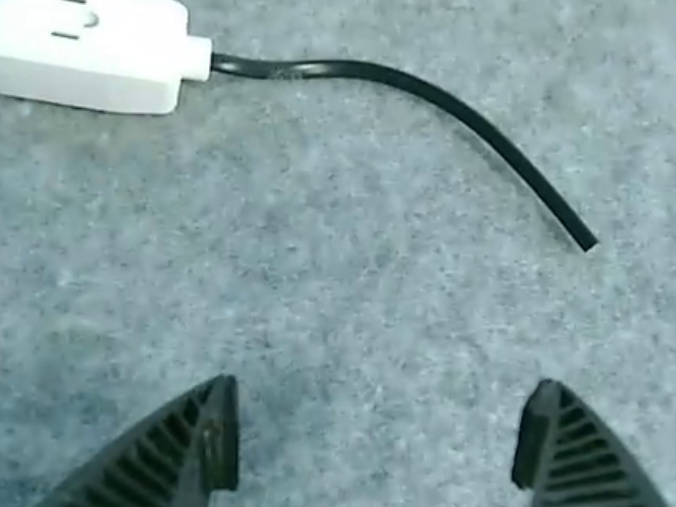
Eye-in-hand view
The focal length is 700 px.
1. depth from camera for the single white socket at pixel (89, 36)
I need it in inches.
7.1in
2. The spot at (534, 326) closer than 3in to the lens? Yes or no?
No
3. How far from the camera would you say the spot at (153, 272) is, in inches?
6.9in
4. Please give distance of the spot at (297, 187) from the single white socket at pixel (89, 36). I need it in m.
0.068m
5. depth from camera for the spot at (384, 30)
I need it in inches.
9.0in
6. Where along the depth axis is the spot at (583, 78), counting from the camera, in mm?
234mm
